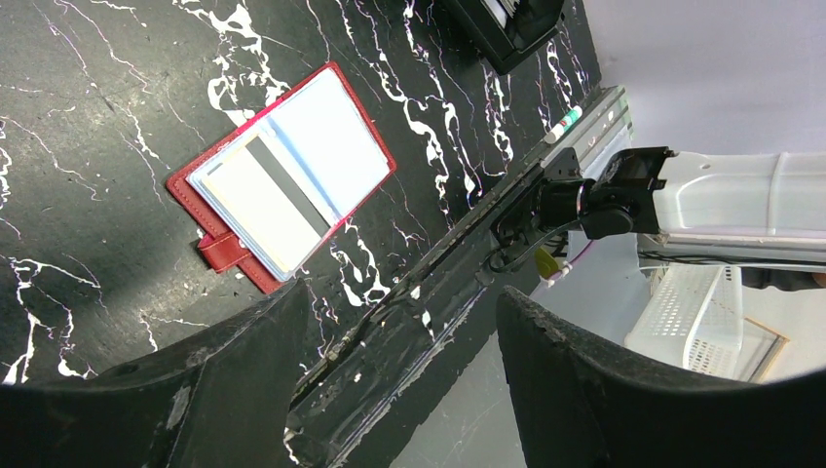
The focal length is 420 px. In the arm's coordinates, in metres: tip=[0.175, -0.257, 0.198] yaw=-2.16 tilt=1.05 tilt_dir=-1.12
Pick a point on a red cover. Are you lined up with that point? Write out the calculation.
Red cover: at (225, 253)
Where the gripper would land, going straight down: (228, 258)
Error right in the image ≈ -0.002 m
Error up in the image ≈ 0.003 m
Image right, in the arm's axes = (cos(yaw), sin(yaw)) = (cos(-2.16), sin(-2.16)) = (-0.556, -0.831)
Image up, in the arm's axes = (-sin(yaw), cos(yaw)) = (0.831, -0.556)
Move = error right × image right + error up × image up = -0.002 × (-0.556, -0.831) + 0.003 × (0.831, -0.556) = (0.004, 0.000) m
Goal = tip + move = (0.175, -0.257) + (0.004, 0.000) = (0.179, -0.257) m
Length of the move = √(0.004² + 0.000²) = 0.004 m
Lined up (within 0.02 m)? 0.004 < 0.02, so yes
